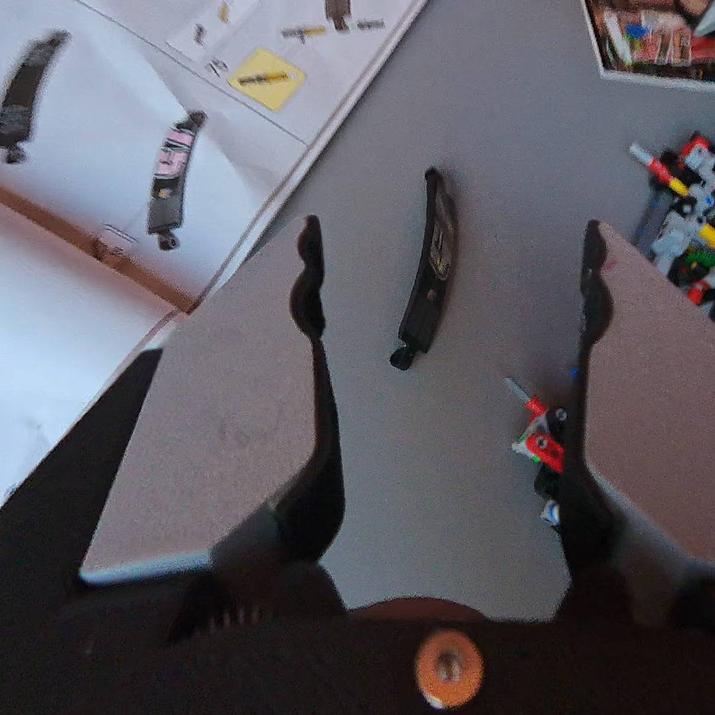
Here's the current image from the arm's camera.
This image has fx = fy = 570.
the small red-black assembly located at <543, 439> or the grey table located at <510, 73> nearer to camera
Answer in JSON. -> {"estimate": "small red-black assembly"}
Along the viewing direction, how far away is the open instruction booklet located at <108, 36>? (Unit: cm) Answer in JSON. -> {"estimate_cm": 25.8}
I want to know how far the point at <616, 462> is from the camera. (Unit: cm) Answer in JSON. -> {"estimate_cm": 7.1}
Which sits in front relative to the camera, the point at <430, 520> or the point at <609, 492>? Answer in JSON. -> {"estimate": "point at <609, 492>"}
